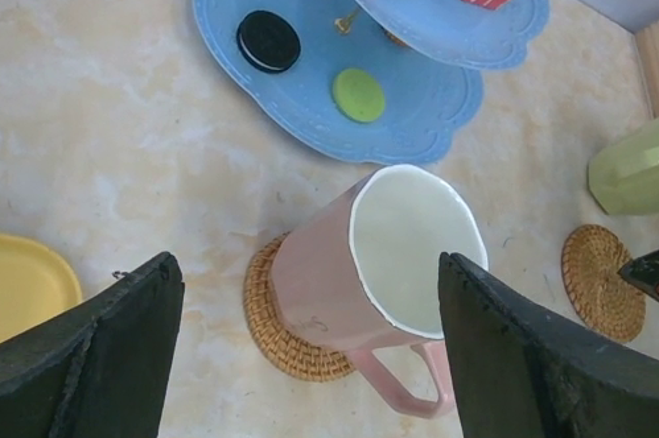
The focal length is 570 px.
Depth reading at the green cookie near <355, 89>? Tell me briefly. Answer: 43.2 centimeters from the camera.
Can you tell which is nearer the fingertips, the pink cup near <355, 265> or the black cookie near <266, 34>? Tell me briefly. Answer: Nearer: the pink cup
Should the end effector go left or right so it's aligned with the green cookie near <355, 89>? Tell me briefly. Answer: I'm going with right.
